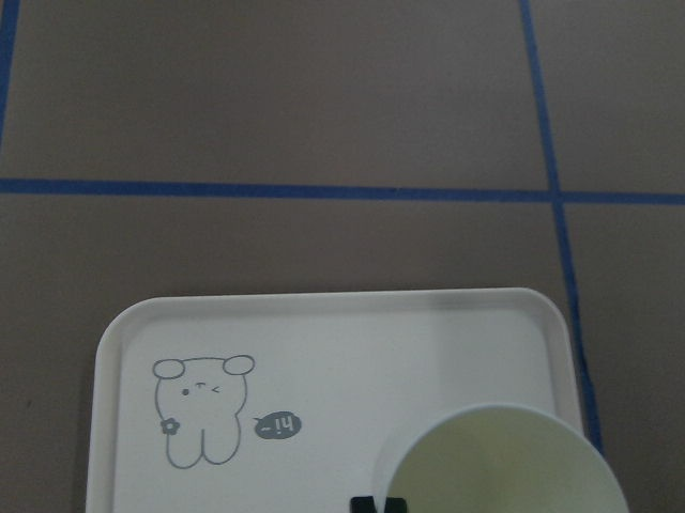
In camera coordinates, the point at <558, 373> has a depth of 14 in.
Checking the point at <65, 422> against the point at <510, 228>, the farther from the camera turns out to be the point at <510, 228>.
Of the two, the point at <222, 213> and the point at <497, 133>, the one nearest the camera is the point at <222, 213>.
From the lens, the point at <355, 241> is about 14 in away.
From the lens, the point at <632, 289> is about 15 in away.
